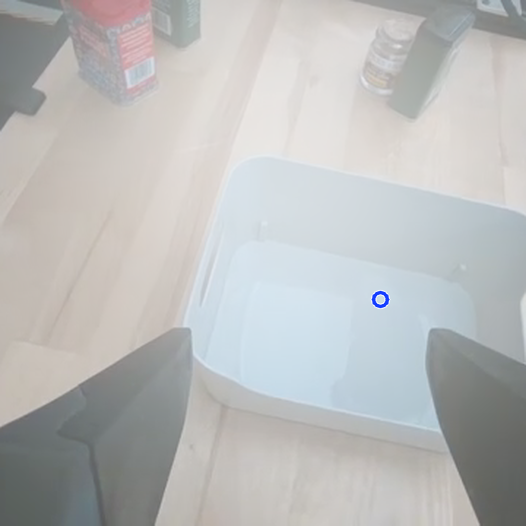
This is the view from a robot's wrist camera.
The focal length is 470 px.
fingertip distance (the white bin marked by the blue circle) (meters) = 0.24
